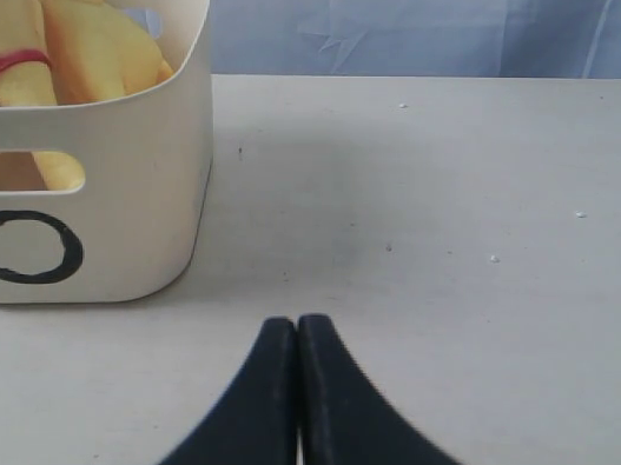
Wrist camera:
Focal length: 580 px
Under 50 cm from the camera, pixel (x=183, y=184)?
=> Yep.
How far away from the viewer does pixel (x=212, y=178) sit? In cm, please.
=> That's 49.5 cm.
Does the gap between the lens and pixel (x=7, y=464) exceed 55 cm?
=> Nope.
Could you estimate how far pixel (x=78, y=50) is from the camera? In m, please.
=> I'd estimate 0.373 m.
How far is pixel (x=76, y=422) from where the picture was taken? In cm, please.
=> It's roughly 30.9 cm from the lens.
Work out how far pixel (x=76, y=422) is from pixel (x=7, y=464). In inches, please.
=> Around 1.4 in.
